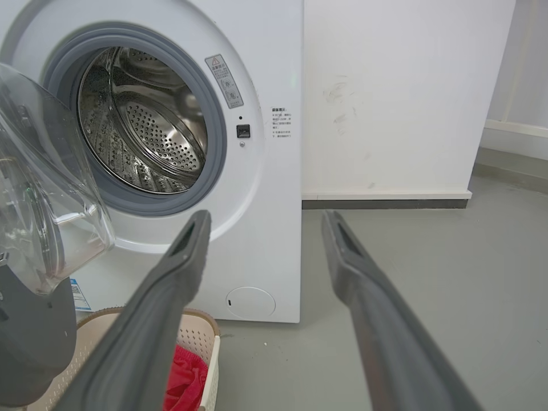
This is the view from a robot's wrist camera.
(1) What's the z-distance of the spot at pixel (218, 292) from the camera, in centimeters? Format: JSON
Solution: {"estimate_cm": 63.1}
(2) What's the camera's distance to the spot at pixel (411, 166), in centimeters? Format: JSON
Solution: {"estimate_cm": 107.2}
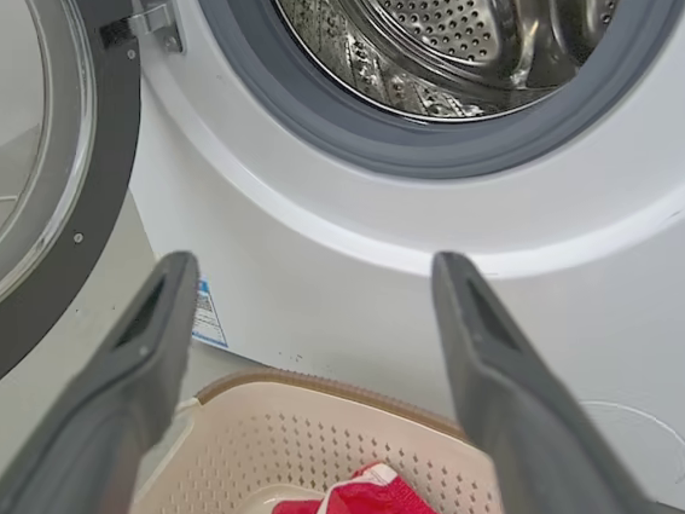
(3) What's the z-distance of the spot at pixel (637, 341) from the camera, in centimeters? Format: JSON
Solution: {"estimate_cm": 44.8}
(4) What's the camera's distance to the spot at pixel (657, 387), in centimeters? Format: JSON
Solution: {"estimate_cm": 46.6}
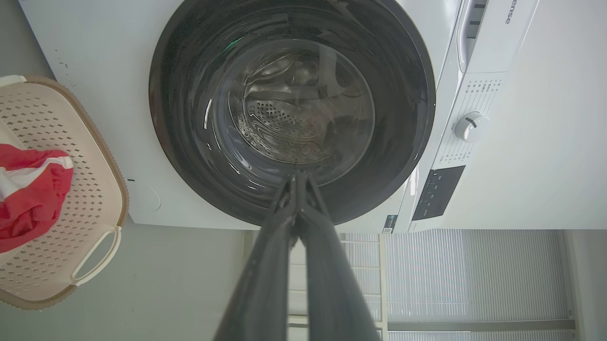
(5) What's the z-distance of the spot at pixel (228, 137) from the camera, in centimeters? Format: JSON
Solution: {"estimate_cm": 49.8}
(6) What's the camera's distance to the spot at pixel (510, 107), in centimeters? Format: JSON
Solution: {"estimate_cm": 43.4}
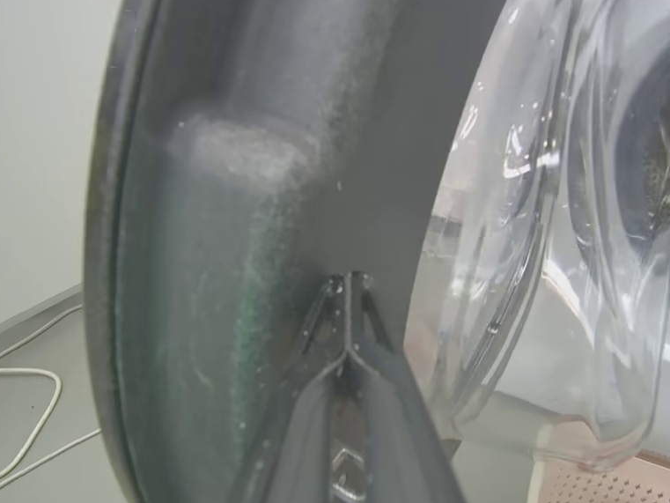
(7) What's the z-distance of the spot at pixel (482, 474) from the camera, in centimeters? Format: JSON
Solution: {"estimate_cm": 61.5}
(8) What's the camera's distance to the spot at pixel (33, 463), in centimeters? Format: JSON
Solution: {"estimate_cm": 65.1}
